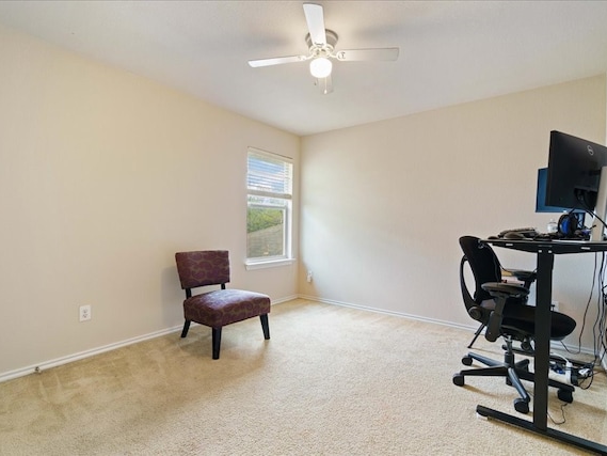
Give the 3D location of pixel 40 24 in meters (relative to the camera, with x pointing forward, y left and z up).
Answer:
(2.21, 1.77, 1.37)

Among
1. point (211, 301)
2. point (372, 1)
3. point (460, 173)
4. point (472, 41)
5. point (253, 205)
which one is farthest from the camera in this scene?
point (253, 205)

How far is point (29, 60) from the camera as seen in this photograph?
7.70ft

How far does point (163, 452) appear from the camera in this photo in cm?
155

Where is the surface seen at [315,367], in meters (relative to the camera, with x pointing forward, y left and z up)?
(2.47, -0.09, -1.05)

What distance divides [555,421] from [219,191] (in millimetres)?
3362

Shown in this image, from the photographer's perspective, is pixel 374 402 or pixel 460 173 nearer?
pixel 374 402

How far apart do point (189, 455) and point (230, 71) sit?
2.74 meters

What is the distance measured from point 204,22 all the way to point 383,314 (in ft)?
11.2

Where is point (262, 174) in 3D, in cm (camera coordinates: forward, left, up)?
(432, 53, 70)

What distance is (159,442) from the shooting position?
1618 mm

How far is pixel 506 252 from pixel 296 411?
2.55m

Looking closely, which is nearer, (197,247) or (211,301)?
(211,301)

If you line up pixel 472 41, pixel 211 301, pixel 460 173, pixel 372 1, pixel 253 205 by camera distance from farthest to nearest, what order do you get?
pixel 253 205 > pixel 460 173 > pixel 211 301 > pixel 472 41 > pixel 372 1

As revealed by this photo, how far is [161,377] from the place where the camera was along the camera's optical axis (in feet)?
7.55

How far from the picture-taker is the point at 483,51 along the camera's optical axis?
2459 millimetres

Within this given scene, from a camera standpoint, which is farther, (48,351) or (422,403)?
(48,351)

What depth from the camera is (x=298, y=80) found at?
9.85ft

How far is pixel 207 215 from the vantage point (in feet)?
11.8

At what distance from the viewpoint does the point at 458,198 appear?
11.5ft

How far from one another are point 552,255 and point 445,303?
6.64 ft

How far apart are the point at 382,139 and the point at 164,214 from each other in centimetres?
265

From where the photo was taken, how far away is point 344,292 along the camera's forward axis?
4.39 metres
